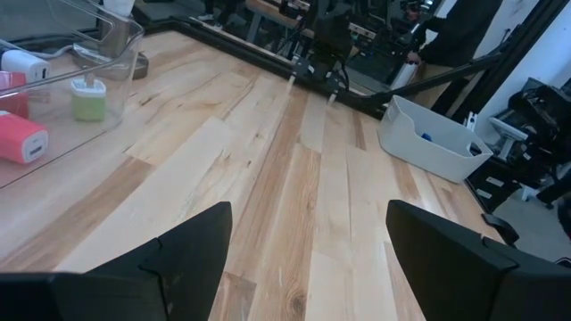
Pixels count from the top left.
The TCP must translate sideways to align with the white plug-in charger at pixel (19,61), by 29.9 cm to the left.
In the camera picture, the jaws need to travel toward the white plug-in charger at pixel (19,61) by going up.
